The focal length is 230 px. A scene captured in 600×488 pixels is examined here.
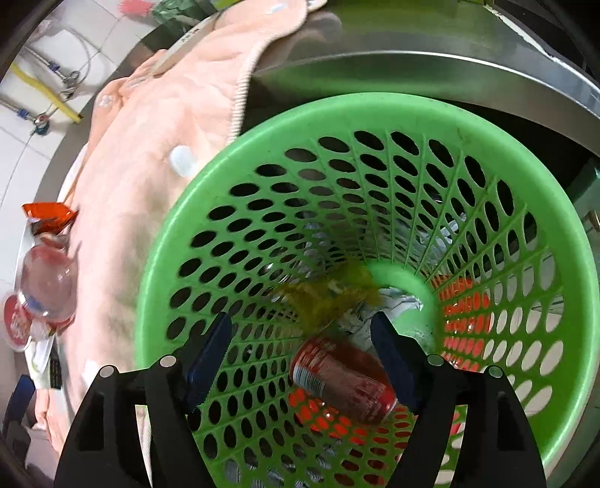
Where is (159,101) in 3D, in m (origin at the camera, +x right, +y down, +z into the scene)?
(-0.157, -0.174, 0.183)

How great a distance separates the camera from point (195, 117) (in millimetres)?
139

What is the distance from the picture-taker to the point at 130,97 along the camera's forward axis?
13.85 inches

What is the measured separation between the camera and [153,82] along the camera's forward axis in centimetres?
28.3

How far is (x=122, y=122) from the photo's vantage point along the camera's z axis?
11.02 inches

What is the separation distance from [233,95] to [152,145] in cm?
7.7

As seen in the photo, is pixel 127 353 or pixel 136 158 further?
pixel 136 158

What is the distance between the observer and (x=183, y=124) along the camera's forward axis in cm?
13.8

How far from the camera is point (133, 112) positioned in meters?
0.25

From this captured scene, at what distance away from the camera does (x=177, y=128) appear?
5.41 inches

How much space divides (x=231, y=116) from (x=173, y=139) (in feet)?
0.15

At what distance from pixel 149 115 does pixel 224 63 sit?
11.1cm

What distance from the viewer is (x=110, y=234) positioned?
134mm

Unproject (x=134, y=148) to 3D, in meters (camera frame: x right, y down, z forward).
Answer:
(-0.161, -0.104, 0.166)

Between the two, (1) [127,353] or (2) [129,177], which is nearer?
(1) [127,353]

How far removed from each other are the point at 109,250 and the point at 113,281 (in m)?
0.03

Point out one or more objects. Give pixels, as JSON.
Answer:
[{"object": "green basket", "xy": [554, 210]}]
